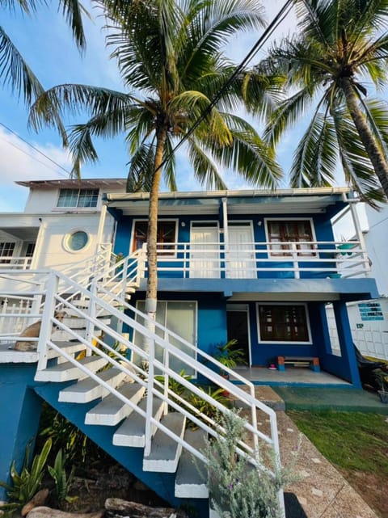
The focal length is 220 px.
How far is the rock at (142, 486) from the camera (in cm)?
274.0
